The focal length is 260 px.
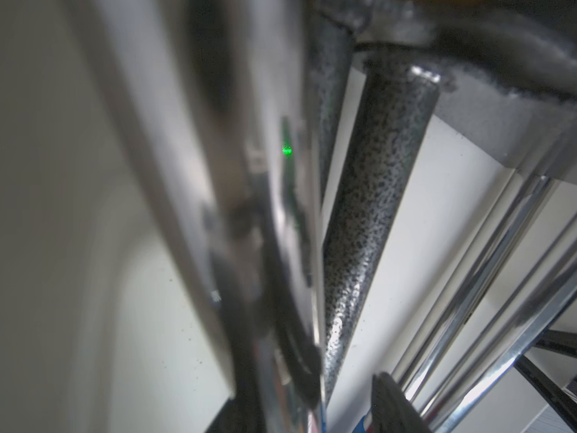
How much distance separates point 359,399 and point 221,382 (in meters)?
0.139

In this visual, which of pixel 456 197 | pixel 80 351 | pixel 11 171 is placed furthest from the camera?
pixel 456 197

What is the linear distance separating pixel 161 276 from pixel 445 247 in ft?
0.552

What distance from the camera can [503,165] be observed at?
0.485 ft

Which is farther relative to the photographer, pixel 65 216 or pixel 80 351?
pixel 80 351

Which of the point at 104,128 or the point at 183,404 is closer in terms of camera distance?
the point at 104,128

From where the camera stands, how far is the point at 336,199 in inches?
3.31

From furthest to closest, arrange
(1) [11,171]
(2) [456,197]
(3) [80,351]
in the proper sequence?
(2) [456,197], (3) [80,351], (1) [11,171]

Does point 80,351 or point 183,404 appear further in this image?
point 183,404

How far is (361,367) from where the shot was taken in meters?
0.200

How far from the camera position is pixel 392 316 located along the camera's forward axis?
184 millimetres

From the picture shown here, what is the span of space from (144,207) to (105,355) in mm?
73

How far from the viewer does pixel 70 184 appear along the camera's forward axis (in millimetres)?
89

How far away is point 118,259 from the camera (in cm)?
10.4

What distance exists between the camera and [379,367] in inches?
8.34

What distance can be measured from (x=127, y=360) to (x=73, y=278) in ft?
0.162

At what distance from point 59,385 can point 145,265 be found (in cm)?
7.0

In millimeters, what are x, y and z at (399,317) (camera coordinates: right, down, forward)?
(84, 71, 186)

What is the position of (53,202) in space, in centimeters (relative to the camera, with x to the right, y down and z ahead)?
(-7.5, -0.4, 8.9)

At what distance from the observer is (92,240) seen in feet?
0.324

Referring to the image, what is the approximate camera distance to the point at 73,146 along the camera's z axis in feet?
0.277

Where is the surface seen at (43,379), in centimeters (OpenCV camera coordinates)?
(-10.5, 6.6, 11.7)

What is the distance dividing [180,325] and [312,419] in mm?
72
